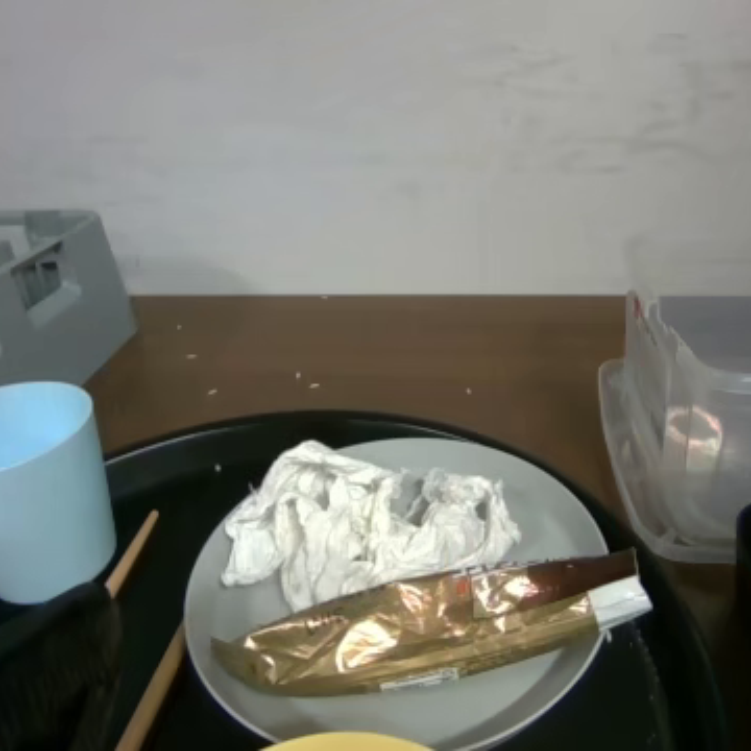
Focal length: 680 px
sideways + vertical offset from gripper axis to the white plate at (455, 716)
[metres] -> 0.006 metres right, then 0.156 metres down
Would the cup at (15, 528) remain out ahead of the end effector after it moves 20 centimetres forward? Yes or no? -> no
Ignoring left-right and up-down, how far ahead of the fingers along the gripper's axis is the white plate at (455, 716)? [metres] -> 0.109 metres
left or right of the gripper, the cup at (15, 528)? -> left
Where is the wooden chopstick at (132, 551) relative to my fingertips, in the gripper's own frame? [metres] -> 0.154 metres left, then 0.150 metres down, then 0.196 metres forward
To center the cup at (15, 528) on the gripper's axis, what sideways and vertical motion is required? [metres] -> 0.179 metres left, then 0.106 metres down
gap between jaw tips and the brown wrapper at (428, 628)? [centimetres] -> 17.9 centimetres
